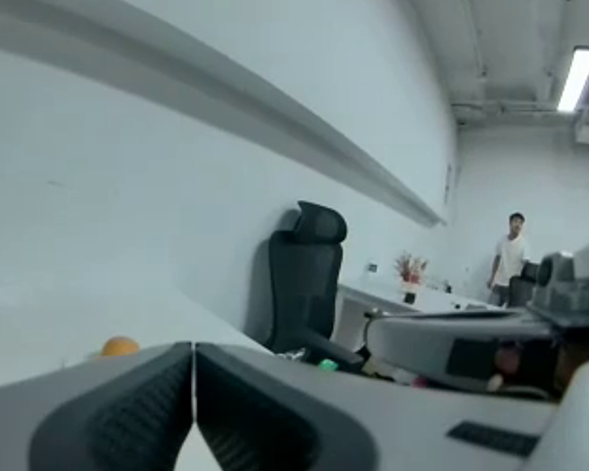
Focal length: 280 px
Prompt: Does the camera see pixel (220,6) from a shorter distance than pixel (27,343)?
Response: No.

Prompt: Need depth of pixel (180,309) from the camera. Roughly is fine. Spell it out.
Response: Seventy-four centimetres.

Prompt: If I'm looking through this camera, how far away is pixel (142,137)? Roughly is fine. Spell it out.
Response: Sixty-nine centimetres.

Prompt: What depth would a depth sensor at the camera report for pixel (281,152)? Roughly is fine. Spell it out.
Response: One hundred eighteen centimetres.

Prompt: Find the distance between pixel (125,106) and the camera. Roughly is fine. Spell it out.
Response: Sixty-three centimetres.

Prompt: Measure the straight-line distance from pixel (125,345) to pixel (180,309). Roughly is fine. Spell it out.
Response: Thirty-seven centimetres.

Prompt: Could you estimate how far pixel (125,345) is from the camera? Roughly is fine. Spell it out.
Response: Thirty-eight centimetres.

